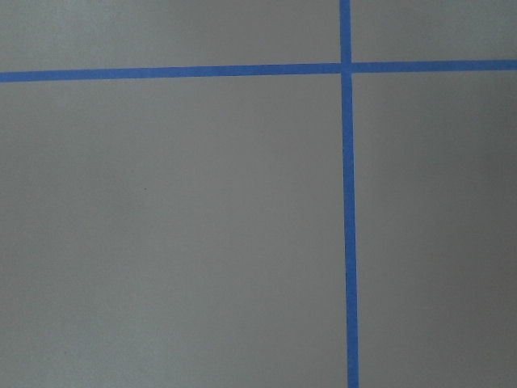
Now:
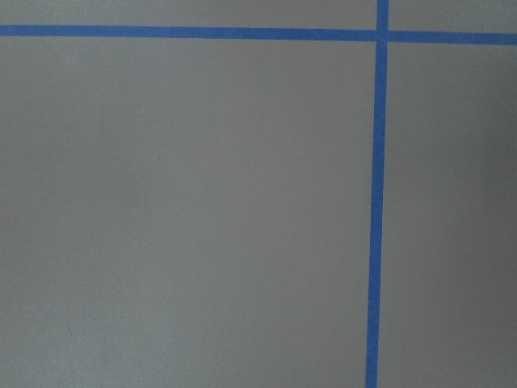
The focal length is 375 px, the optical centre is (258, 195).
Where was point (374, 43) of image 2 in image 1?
[339, 74]
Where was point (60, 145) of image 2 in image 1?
[53, 180]
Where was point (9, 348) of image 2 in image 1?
[9, 375]
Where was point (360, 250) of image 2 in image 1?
[337, 266]
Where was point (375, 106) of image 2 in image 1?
[343, 132]
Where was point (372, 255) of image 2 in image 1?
[349, 270]
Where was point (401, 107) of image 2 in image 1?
[368, 131]
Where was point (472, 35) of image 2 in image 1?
[429, 64]
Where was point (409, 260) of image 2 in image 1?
[384, 274]
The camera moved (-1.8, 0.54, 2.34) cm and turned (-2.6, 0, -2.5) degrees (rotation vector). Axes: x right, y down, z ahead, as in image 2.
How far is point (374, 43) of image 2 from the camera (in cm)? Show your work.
Same point in image 1: (339, 74)
Lens distortion: small
With the camera's turn undone = (339, 74) rotated by (2.6, 0, 2.5) degrees = (346, 59)
Disparity in x = 346 - 374 = -28 px
Pixels from centre = 346 - 258 = 88 px
Depth = (focal length * move right - pixels from centre * move ahead) / disparity = (375 * (-1.8) - 88 * 2.34) / (-28) = (-675 - 205.92) / (-28) = -880.92 / (-28) = 31.5 cm
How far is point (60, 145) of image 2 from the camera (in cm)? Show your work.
Same point in image 1: (53, 180)
Lens distortion: small
With the camera's turn undone = (53, 180) rotated by (2.6, 0, 2.5) degrees = (54, 154)
Disparity in y = 154 - 145 = 9 px, too small to triangulate
Estimated depth ~ 32.7 cm
